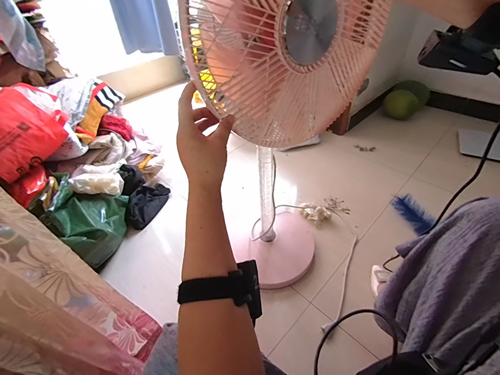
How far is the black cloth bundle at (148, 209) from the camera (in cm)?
109.0
